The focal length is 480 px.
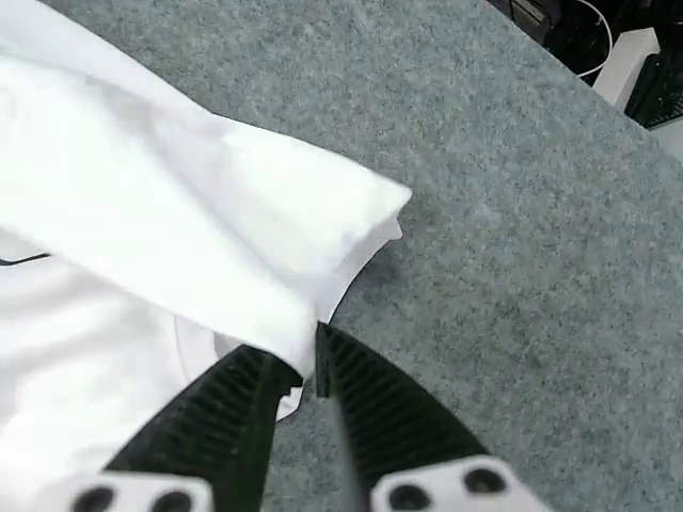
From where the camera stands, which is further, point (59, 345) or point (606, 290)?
point (606, 290)

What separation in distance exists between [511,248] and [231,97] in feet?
0.558

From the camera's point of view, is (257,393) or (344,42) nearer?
(257,393)

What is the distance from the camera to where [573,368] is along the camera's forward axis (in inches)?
10.68

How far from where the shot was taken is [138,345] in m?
0.214

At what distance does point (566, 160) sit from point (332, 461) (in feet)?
0.684

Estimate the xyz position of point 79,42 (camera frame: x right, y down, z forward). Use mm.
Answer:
(-110, -89, 210)

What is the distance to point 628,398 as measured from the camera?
0.906 ft

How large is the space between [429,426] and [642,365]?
249mm

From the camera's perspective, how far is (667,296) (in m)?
0.284

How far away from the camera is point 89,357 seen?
0.691ft

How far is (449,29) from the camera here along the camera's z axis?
0.269 metres

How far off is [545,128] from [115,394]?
0.260 metres

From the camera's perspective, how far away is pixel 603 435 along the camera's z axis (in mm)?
272

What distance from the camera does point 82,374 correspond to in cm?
20.9

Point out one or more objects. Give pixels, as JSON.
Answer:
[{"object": "white shirt", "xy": [215, 236]}]

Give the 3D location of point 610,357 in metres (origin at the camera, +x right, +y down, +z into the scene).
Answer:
(0.156, 0.062, 0.276)
